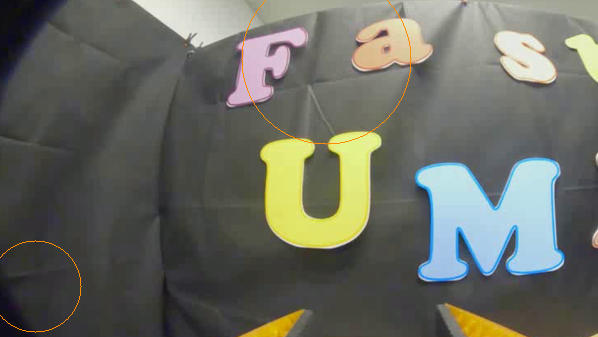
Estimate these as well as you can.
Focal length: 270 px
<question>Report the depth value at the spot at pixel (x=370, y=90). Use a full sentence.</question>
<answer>The spot at pixel (x=370, y=90) lies at roughly 68 centimetres from the camera.</answer>
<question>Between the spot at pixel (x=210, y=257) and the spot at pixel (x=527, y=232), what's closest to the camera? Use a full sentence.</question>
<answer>Of the spot at pixel (x=210, y=257) and the spot at pixel (x=527, y=232), the one in front from the camera's view is the spot at pixel (x=527, y=232).</answer>
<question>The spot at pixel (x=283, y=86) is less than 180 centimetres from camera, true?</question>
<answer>yes</answer>
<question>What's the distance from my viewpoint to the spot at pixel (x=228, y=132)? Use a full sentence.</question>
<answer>The depth of the spot at pixel (x=228, y=132) is 83 centimetres.</answer>
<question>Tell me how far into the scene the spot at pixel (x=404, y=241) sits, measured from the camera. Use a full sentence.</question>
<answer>Looking through the camera, the spot at pixel (x=404, y=241) is about 54 centimetres away.</answer>
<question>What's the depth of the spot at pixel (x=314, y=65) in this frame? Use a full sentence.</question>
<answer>The picture puts the spot at pixel (x=314, y=65) at a depth of 79 centimetres.</answer>
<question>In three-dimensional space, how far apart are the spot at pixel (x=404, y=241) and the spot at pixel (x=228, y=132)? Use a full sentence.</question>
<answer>The segment joining the spot at pixel (x=404, y=241) and the spot at pixel (x=228, y=132) has a length of 64 centimetres.</answer>
